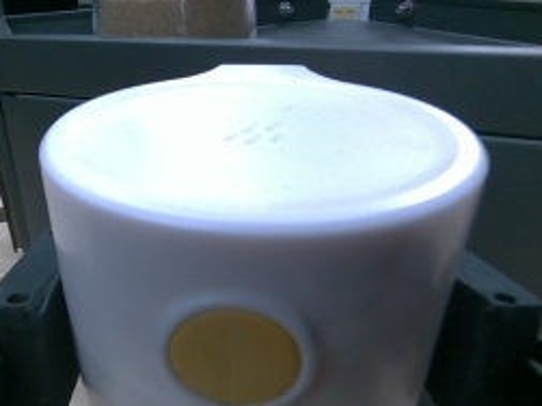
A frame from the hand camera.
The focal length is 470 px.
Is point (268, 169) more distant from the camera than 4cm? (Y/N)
Y

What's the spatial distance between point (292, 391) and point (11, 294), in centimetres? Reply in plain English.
The 3D distance between point (292, 391) and point (11, 294) comes to 4.4cm.

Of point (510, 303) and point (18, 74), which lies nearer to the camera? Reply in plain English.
Between point (510, 303) and point (18, 74), the one that comes first in depth is point (510, 303).

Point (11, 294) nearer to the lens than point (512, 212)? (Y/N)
Y

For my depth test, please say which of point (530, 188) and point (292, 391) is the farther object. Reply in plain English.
Of point (530, 188) and point (292, 391), the one sitting further away is point (530, 188).

